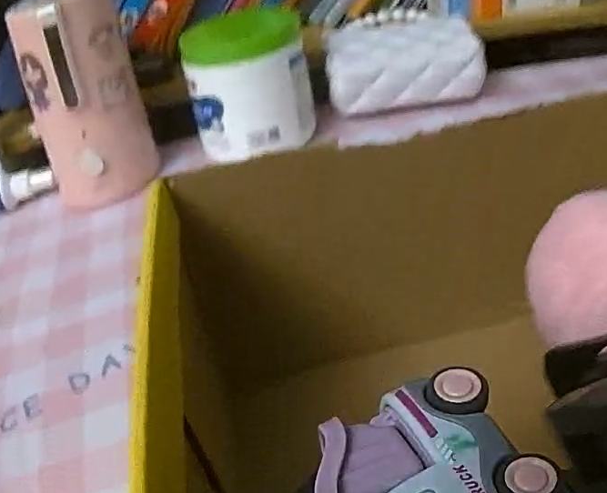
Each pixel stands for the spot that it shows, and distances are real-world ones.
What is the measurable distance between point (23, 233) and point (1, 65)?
0.650 ft

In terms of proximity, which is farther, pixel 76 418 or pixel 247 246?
pixel 76 418

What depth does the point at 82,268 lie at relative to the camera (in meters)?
0.457

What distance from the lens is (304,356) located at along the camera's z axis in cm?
32.6

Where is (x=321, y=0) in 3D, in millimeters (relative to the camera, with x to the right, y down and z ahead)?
(10, -244, 646)

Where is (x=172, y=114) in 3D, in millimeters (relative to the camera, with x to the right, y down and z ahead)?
(-118, -117, 587)

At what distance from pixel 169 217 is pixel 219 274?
0.134ft

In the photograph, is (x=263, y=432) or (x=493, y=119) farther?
(x=263, y=432)

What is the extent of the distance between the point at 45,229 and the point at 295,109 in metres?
0.217

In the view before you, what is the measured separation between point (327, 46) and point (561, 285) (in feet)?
1.381

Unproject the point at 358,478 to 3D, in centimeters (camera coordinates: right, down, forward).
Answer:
(1.0, 4.4, 12.4)

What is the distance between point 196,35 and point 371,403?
333 millimetres

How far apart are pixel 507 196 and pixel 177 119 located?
0.371 metres

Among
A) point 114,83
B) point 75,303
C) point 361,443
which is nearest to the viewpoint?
point 361,443

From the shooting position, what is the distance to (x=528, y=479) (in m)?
0.113

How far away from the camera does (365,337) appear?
1.072ft

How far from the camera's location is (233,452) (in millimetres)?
282

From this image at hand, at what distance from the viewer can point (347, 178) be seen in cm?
27.8

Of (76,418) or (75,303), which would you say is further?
(75,303)

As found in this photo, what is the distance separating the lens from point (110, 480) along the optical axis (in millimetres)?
302

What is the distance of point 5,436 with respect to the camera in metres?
0.341

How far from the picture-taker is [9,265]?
48.6 cm

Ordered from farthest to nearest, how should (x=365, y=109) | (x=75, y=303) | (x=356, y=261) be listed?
(x=365, y=109) → (x=75, y=303) → (x=356, y=261)
